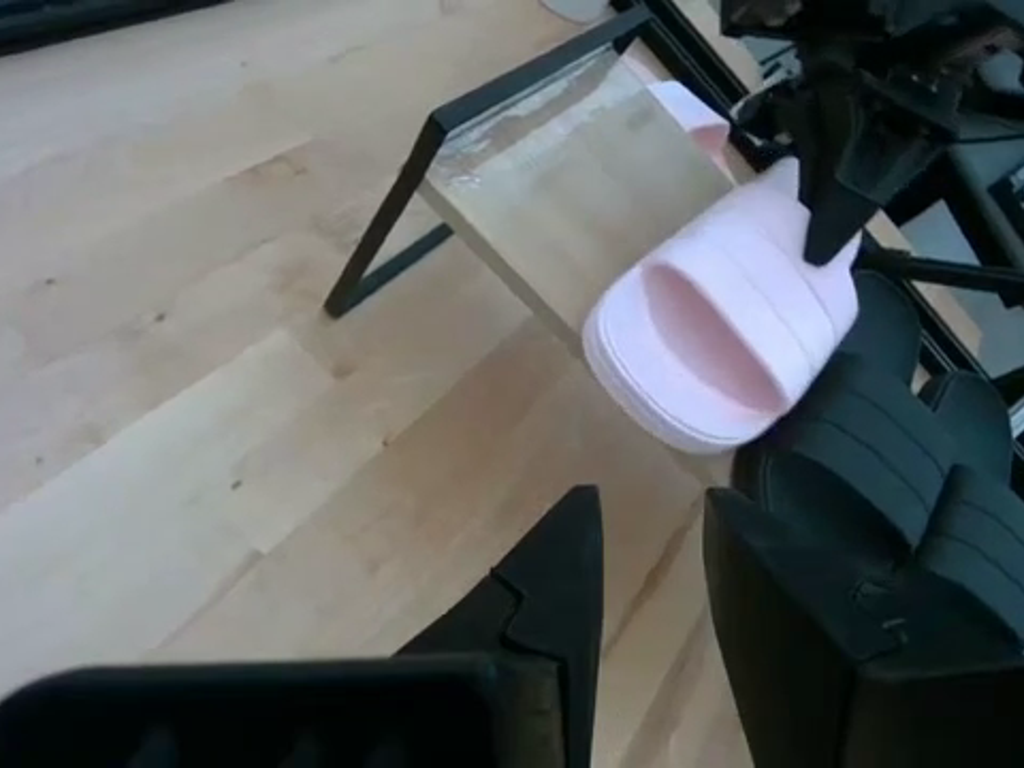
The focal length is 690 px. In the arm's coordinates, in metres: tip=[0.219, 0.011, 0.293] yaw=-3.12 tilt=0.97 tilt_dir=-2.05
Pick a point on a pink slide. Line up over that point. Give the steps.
Pink slide: pixel (724, 340)
Going straight down, the gripper lands at: (259, 658)
Error right in the picture ≈ 0.139 m
Error up in the picture ≈ 0.131 m
Picture right, in the arm's axes = (cos(yaw), sin(yaw)) = (cos(-3.12), sin(-3.12)) = (-1.000, -0.022)
Picture up, in the arm's axes = (-sin(yaw), cos(yaw)) = (0.022, -1.000)
Move = error right * picture right + error up * picture up = 0.139 * (-1.000, -0.022) + 0.131 * (0.022, -1.000) = (-0.136, -0.134) m
Goal = tip + move = (0.219, 0.011) + (-0.136, -0.134) = (0.083, -0.123) m
Length of the move = sqrt((-0.136)^2 + (-0.134)^2) = 0.191 m
Lined up already (within 0.02 m)? 0.191 >= 0.02, so no
